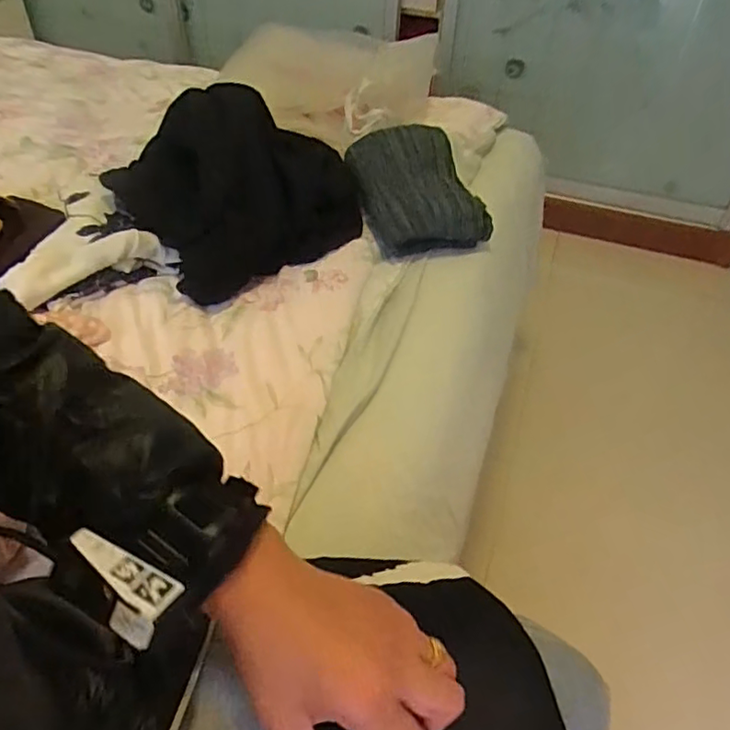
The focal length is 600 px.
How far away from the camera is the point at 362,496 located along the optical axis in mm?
565

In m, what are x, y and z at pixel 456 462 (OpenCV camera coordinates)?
(0.094, 0.101, 0.620)

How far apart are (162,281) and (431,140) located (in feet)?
1.468

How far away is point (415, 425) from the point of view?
2.071 ft

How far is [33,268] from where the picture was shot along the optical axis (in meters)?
0.671

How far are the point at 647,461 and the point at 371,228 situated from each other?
66.89 inches

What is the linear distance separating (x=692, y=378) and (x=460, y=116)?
1.374m

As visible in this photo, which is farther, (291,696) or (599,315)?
(599,315)

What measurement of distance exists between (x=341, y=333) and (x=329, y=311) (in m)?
0.036

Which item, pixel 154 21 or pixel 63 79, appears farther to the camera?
pixel 154 21

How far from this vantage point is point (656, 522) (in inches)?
81.90

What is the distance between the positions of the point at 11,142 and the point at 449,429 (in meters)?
0.868

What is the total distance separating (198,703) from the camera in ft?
1.100

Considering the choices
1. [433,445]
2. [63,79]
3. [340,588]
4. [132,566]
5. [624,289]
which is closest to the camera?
[132,566]

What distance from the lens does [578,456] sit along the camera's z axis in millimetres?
2216

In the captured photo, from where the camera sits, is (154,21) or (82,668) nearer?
(82,668)

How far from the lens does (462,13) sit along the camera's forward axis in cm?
177.7

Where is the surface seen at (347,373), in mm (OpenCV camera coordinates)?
(-19, 10, 658)

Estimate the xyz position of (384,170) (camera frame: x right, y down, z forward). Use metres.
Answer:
(0.027, -0.266, 0.825)

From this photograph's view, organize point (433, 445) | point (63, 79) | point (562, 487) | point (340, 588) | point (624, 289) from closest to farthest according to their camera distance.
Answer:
point (340, 588) < point (433, 445) < point (63, 79) < point (624, 289) < point (562, 487)

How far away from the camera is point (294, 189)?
2.614 ft

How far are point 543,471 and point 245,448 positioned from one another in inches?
73.80

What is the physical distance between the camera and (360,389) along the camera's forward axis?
65.1 cm
